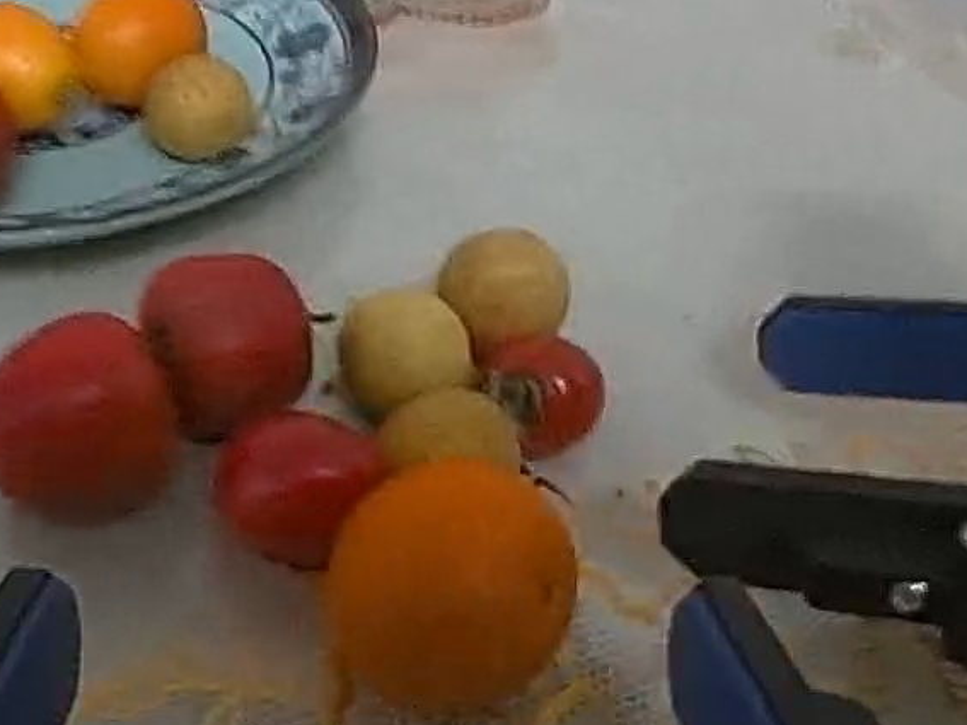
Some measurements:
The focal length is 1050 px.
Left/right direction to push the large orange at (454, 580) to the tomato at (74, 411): left.
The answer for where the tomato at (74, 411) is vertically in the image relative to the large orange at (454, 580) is up.
